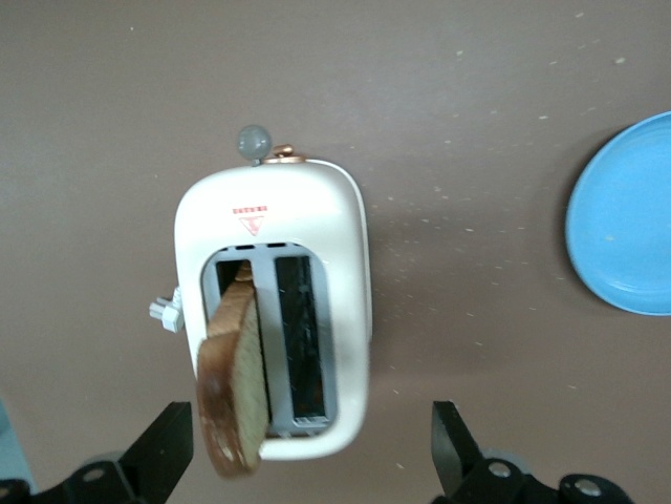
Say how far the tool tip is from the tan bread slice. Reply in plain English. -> Something like 0.075 m.
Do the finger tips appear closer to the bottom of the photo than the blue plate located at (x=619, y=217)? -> Yes.
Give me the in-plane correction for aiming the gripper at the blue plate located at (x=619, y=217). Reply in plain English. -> You'd go 0.290 m to the right and 0.079 m up.
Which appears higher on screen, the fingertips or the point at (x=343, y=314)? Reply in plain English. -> The point at (x=343, y=314) is higher in the shot.
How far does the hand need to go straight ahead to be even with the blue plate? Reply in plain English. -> Around 0.247 m forward.
